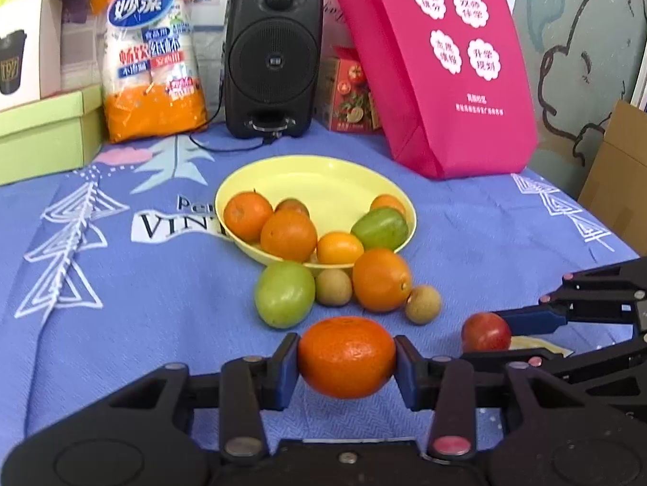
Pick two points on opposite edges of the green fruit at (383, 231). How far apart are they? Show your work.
Actual span ≈ 3.6 cm
Edge pixels: (368, 212), (396, 248)
Span in the image = √((396 − 368)² + (248 − 212)²) = 46 px
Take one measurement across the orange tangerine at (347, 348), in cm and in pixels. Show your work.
Actual span ≈ 3.2 cm
Edge pixels: (347, 316), (347, 399)
Span in the image = 399 − 316 = 83 px
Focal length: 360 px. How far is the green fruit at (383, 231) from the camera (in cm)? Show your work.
Depth = focal length × actual span / span in the image = 360 × 3.6 / 46 = 28.2 cm
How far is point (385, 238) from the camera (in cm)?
28.0
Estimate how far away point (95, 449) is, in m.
0.05
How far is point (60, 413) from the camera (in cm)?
12.9
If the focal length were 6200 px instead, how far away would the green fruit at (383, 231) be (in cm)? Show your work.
Depth = focal length × actual span / span in the image = 6200 × 3.6 / 46 = 485.2 cm
